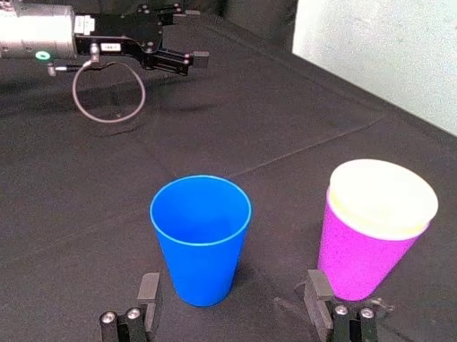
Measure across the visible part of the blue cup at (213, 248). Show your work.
True span ≈ 8.9 cm
Opposite edges: (189, 176), (228, 293)
Span in pixels = √((228 - 189)² + (293 - 176)²) = 123 px
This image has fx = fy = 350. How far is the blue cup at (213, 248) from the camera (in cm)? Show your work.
Distance = focal length × true span / span in pixels = 350 × 8.9 / 123 = 25.3 cm
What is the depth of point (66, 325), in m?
0.248
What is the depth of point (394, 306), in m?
0.261
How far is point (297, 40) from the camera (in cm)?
101.2
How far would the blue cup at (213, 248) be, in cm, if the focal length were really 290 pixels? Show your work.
Distance = focal length × true span / span in pixels = 290 × 8.9 / 123 = 21.0 cm
